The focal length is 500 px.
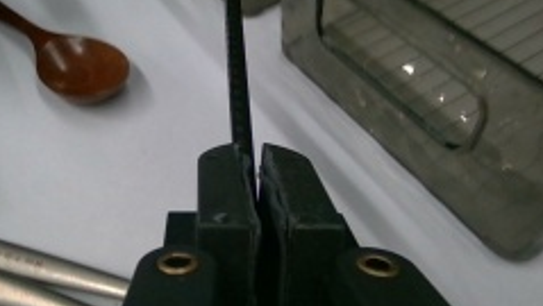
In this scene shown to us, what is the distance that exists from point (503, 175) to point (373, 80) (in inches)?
2.41

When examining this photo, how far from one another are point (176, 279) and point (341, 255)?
0.025 m

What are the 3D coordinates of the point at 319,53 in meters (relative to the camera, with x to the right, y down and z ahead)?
(0.021, -0.046, 0.231)

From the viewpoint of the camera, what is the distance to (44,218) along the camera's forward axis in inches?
8.07

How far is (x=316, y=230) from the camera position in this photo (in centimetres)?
7.4

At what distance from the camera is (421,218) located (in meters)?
0.204

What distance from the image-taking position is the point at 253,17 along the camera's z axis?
0.284 meters

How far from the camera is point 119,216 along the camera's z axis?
20.5cm

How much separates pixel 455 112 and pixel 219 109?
10.8 cm

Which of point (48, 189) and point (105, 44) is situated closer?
point (48, 189)

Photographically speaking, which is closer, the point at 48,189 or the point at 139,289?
the point at 139,289

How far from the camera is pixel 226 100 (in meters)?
0.245

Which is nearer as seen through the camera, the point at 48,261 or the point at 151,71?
the point at 48,261

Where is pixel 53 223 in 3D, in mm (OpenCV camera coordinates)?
(-94, 31, 203)

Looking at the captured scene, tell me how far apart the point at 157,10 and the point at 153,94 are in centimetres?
7.1

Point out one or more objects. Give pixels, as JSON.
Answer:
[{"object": "black chopstick", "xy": [235, 35]}]

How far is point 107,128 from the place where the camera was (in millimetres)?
236

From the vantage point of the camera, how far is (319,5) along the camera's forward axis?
0.212m
